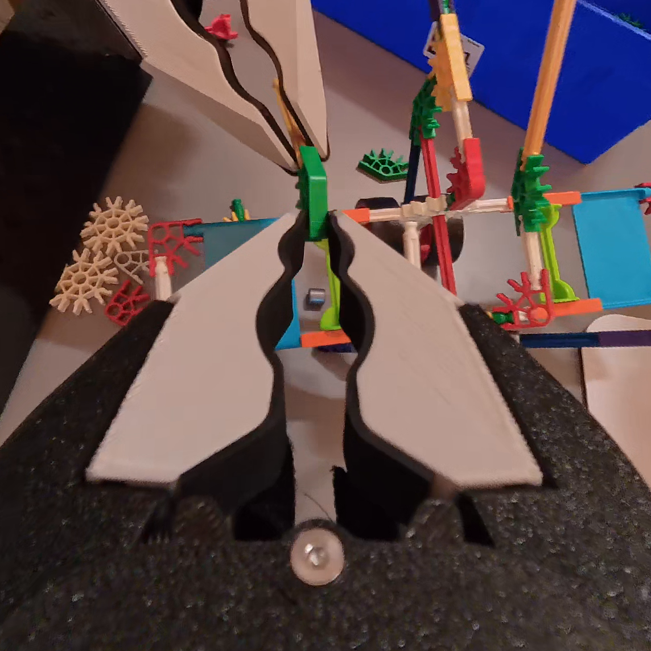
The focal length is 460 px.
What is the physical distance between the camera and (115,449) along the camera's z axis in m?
0.070

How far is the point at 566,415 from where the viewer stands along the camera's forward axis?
0.075 m

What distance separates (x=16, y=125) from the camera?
25.5 cm

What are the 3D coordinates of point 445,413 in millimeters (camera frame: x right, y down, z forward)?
(19, 13, 75)

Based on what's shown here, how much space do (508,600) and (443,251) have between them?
176mm

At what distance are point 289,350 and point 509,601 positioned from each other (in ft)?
0.699

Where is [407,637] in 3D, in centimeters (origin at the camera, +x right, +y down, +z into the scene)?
(0.8, 3.0, 5.0)

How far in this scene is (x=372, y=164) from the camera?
302 millimetres

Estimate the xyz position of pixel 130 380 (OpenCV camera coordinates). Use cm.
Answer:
(-3.3, 0.8, 7.9)

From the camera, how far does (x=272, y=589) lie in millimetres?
53

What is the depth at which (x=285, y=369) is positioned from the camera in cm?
25.9

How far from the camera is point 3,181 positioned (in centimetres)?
24.4

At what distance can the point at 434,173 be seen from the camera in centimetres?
21.1

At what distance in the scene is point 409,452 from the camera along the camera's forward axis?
0.070 meters
